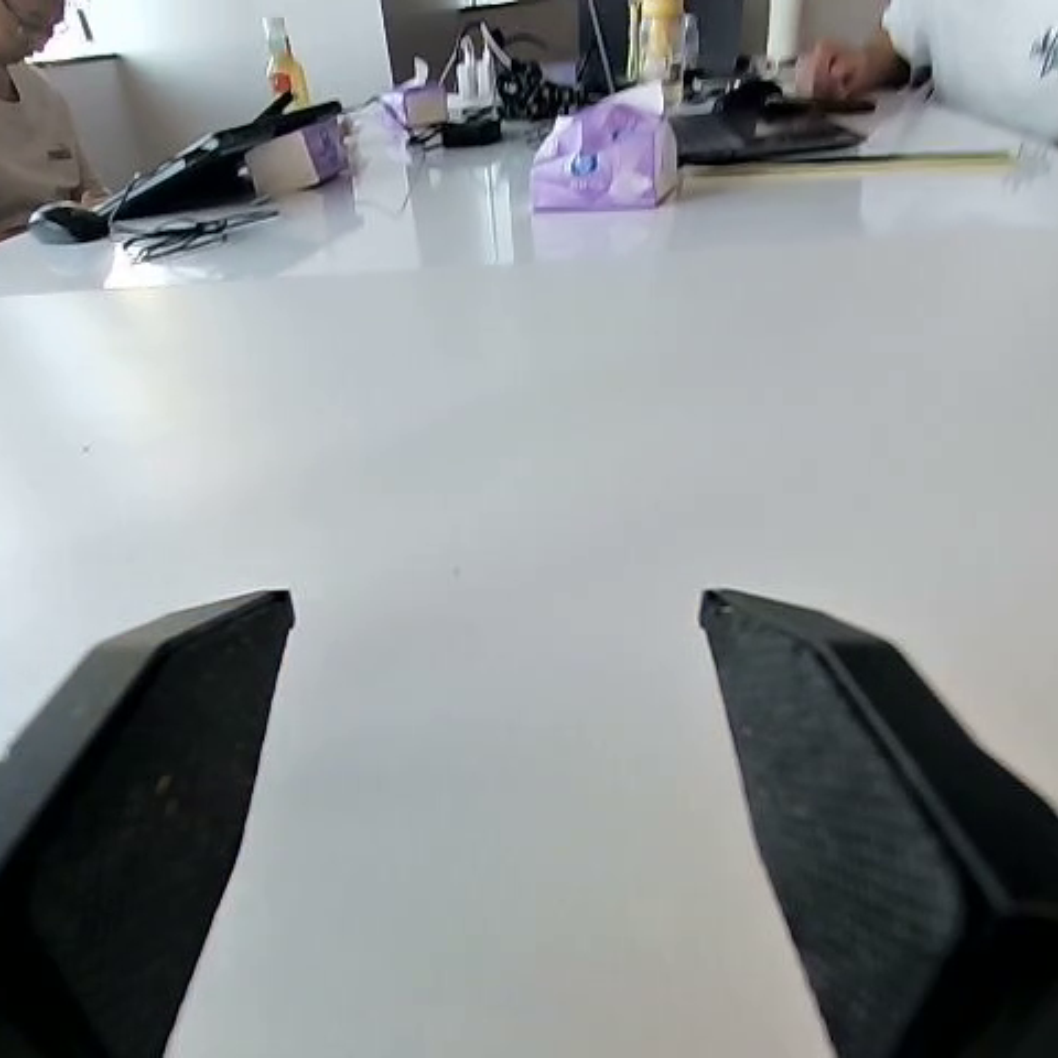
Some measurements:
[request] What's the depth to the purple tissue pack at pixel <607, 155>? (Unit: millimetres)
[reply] 573 millimetres.
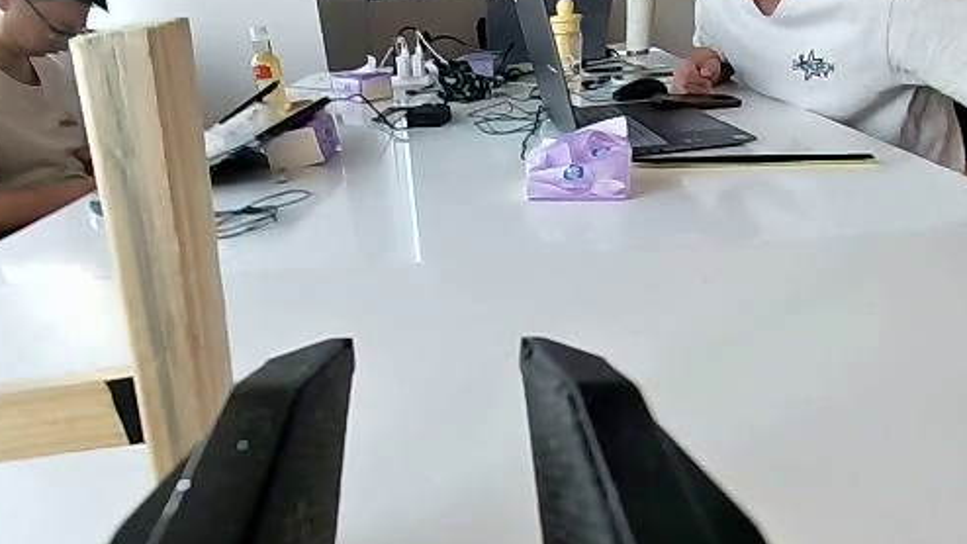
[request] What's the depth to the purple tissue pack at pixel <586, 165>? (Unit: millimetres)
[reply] 673 millimetres.
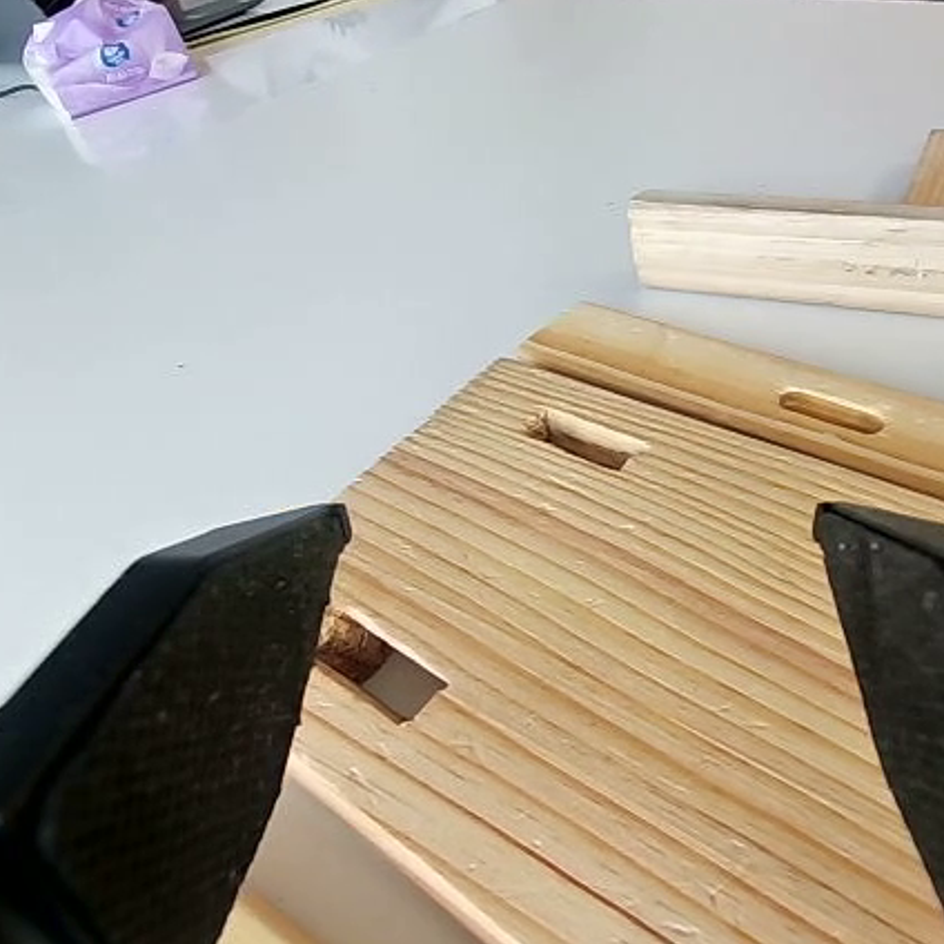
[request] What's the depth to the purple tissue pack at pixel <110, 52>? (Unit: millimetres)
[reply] 569 millimetres.
